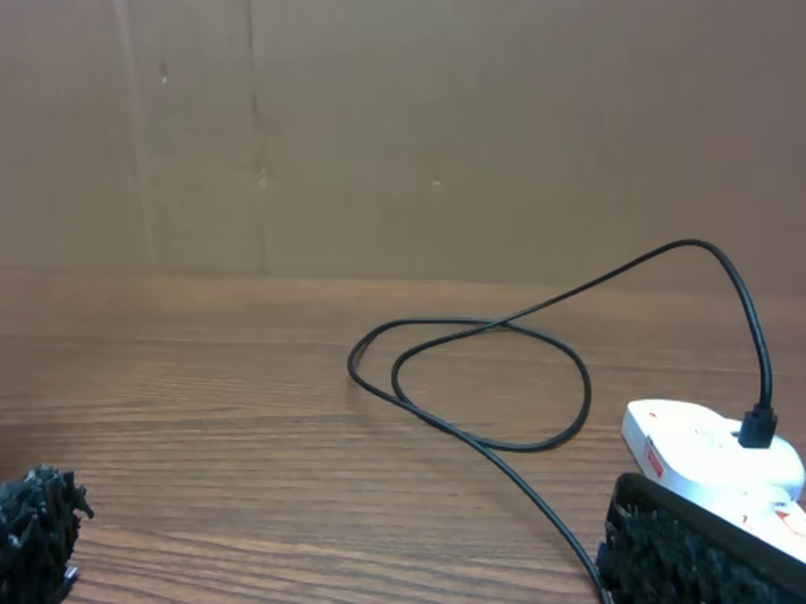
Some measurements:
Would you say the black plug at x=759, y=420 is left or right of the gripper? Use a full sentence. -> Compared with the jaws, the black plug at x=759, y=420 is off to the right.
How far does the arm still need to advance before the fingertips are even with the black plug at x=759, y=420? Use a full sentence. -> The forward distance from the fingertips along the tool axis to the black plug at x=759, y=420 is 157 mm.
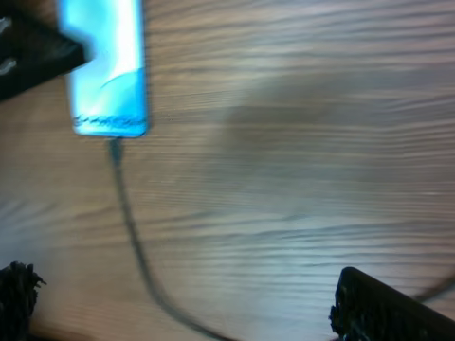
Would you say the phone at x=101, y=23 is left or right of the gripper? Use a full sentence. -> Compared with the jaws, the phone at x=101, y=23 is off to the left.
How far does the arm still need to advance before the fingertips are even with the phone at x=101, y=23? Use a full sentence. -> The forward distance from the fingertips along the tool axis to the phone at x=101, y=23 is 205 mm.
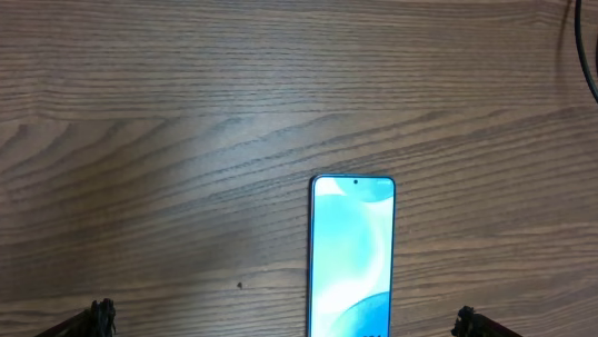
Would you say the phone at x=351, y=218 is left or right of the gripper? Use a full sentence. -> Compared with the jaws, the phone at x=351, y=218 is off to the right.
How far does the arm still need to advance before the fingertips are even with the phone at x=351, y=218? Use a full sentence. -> The forward distance from the fingertips along the tool axis to the phone at x=351, y=218 is 195 mm.
